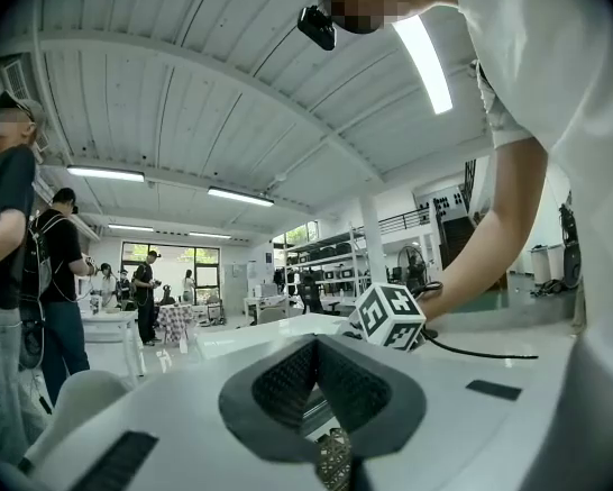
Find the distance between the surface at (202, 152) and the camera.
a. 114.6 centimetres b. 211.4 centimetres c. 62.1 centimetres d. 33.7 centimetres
b.

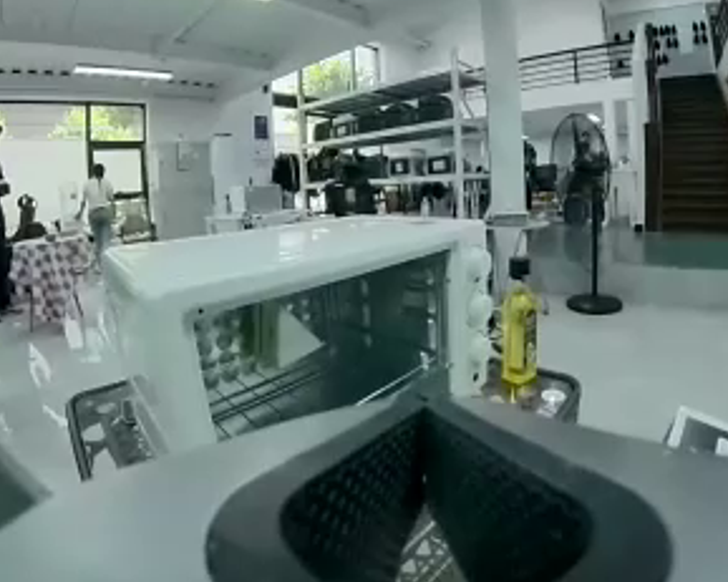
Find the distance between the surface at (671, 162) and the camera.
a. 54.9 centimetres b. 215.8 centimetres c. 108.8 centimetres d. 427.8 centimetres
d.

